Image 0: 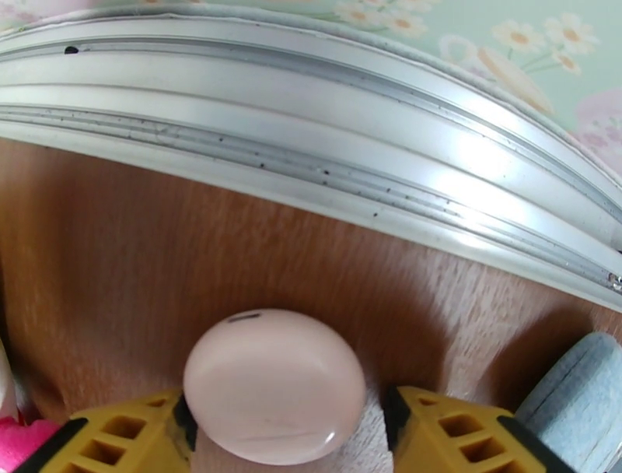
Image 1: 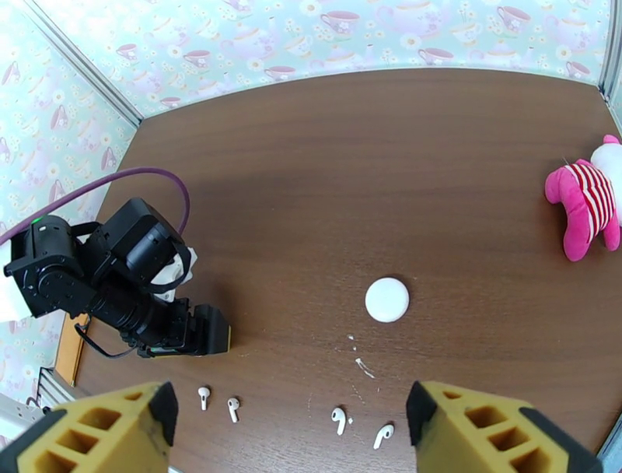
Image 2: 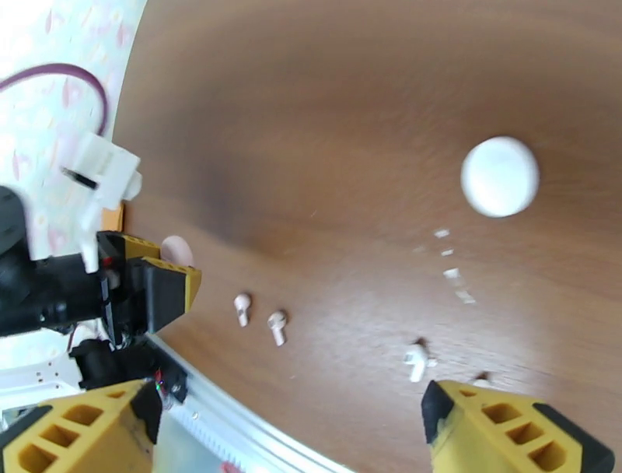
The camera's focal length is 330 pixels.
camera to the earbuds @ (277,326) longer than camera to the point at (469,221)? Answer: Yep.
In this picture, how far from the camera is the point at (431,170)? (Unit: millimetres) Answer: 217
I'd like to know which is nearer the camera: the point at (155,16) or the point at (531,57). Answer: point at (531,57)
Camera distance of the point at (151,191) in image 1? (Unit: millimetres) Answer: 618
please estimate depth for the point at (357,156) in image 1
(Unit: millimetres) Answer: 463
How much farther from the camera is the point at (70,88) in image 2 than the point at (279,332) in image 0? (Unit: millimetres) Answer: 440
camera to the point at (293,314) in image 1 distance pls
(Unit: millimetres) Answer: 398
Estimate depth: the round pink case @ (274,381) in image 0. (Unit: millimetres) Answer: 70
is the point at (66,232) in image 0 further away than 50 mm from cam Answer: Yep.
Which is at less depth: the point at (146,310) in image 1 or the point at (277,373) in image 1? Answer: point at (146,310) in image 1
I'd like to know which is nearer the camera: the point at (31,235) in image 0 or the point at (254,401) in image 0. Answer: point at (254,401) in image 0
